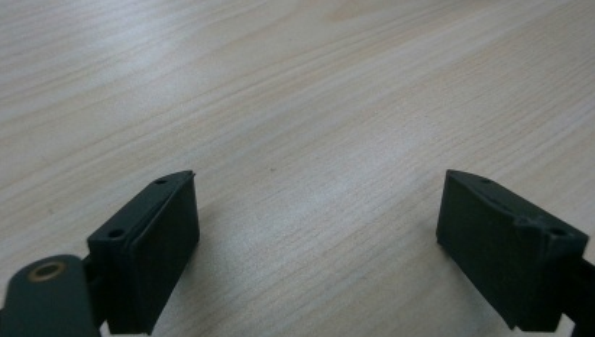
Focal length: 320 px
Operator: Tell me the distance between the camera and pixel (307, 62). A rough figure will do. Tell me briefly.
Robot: The image puts pixel (307, 62) at a depth of 143 mm.
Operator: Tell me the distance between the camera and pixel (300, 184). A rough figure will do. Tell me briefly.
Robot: The image puts pixel (300, 184) at a depth of 115 mm.
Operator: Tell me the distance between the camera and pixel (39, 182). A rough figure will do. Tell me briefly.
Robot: The image puts pixel (39, 182) at a depth of 112 mm.
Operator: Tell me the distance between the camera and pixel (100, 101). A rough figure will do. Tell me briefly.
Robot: The image puts pixel (100, 101) at a depth of 130 mm.
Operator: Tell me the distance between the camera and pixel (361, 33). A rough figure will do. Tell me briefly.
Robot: The image puts pixel (361, 33) at a depth of 153 mm.
